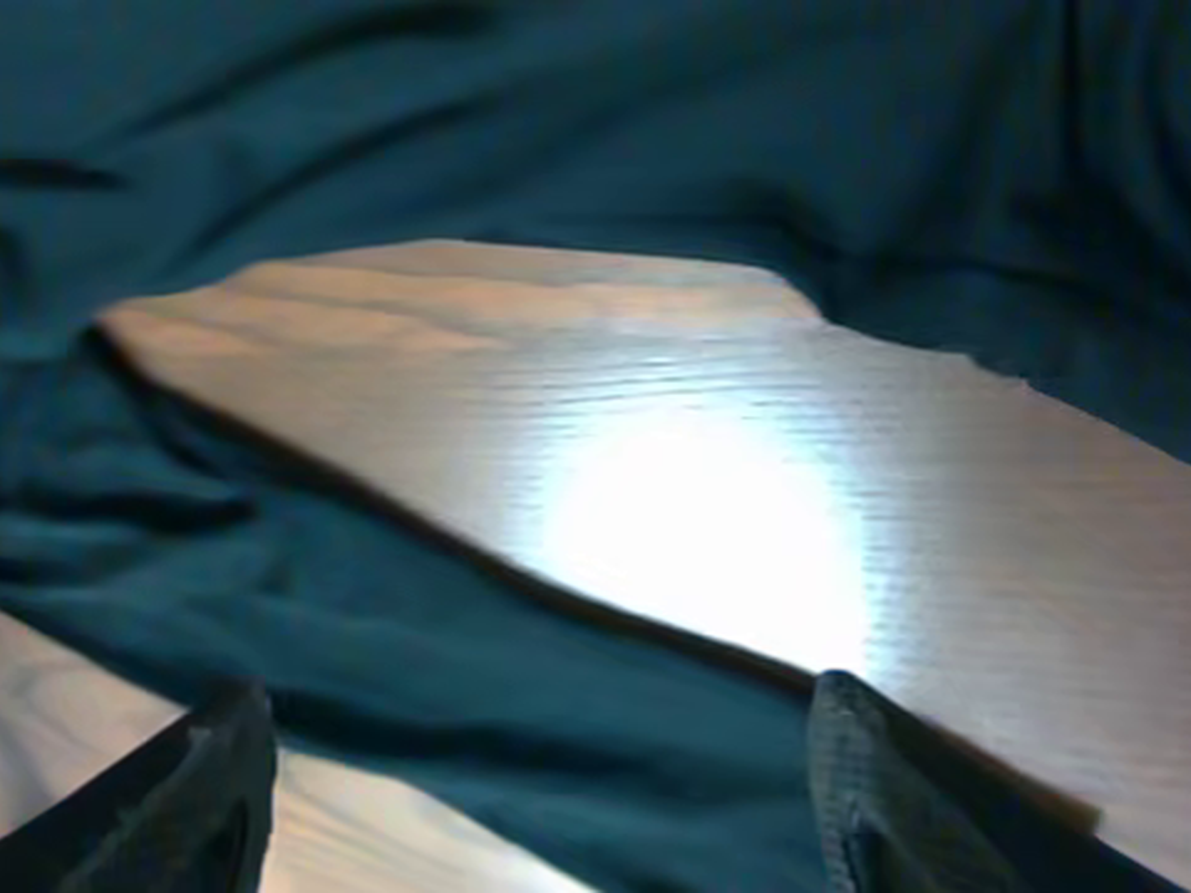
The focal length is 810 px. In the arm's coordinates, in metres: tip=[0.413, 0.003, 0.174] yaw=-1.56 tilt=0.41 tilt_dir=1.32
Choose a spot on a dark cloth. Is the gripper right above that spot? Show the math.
Dark cloth: at (1030, 187)
Where the gripper would land: (762, 383)
Gap right in the image ≈ 0.065 m
Gap up in the image ≈ 0.060 m
Image right, in the arm's axes = (cos(yaw), sin(yaw)) = (cos(-1.56), sin(-1.56)) = (0.011, -1.000)
Image up, in the arm's axes = (-sin(yaw), cos(yaw)) = (1.000, 0.011)
Move = gap right × image right + gap up × image up = 0.065 × (0.011, -1.000) + 0.060 × (1.000, 0.011) = (0.061, -0.064) m
Goal = tip + move = (0.413, 0.003) + (0.061, -0.064) = (0.474, -0.061) m
Distance to move = √(0.061² + (-0.064)²) = 0.088 m
Lined up (within 0.02 m)? 0.088 ≥ 0.02, so no
